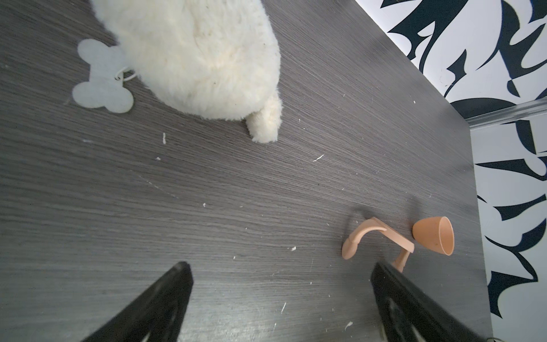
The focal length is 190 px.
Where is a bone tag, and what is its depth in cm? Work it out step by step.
Position in the image: (102, 77)
Endpoints: (101, 107), (108, 46)
Apparent span = √((108 - 101)² + (107 - 46)²) = 61 px
Physical span ≈ 5.0 cm
Distance from the camera = focal length × physical span / apparent span = 190 × 5.0 / 61 = 15.6 cm
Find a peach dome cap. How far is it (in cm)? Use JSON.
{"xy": [434, 235], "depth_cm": 33.4}
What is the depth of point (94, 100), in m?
0.148
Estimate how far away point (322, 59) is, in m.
0.305
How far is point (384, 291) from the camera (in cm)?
8.1
